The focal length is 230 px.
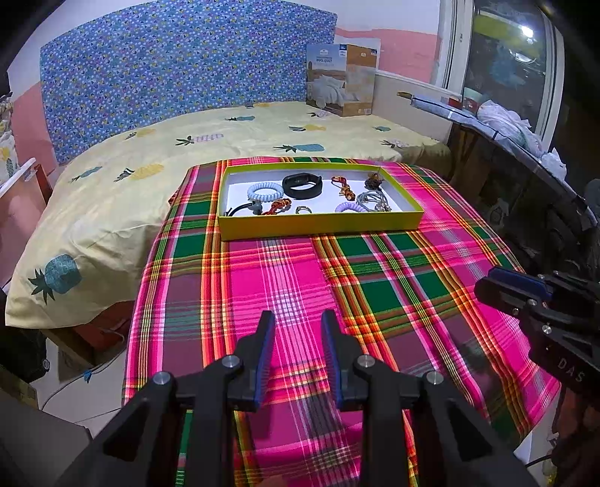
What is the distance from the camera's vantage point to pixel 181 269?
0.227 meters

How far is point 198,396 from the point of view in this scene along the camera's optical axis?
0.192 ft

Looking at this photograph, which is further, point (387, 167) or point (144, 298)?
point (387, 167)

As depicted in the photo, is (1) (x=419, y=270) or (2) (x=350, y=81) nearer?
(1) (x=419, y=270)

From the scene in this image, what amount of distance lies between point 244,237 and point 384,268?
0.550ft

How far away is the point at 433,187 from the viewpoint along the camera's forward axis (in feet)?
1.418

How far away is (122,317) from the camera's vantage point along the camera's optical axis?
0.552 metres

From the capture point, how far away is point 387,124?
123.3 cm

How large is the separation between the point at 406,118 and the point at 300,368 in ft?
5.203

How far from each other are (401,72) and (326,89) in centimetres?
54.8

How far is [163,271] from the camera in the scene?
223 millimetres

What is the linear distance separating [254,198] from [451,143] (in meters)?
1.308

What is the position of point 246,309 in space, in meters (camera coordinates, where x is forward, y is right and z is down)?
(0.203, -0.046, 0.048)

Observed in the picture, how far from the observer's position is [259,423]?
134mm

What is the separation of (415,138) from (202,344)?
1.341 meters

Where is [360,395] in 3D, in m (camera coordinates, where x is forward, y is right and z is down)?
(0.065, 0.021, 0.046)

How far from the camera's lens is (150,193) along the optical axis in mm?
468

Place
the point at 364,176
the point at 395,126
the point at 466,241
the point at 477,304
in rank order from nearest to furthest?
the point at 477,304
the point at 466,241
the point at 364,176
the point at 395,126

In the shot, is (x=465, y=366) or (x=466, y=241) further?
(x=466, y=241)

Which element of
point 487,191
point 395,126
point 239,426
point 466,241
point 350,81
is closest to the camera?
point 239,426

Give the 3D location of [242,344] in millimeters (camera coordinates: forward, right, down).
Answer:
(91, -23, 37)

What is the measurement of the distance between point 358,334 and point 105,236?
506 millimetres

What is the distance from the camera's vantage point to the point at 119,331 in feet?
1.865
